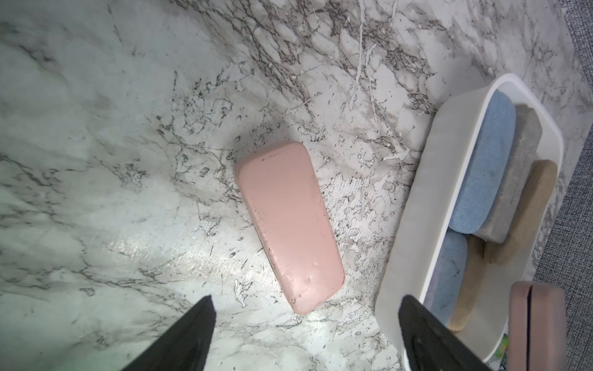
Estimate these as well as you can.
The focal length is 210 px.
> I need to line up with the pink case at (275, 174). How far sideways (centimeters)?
left 2.3
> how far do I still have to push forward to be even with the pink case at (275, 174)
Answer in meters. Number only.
0.102
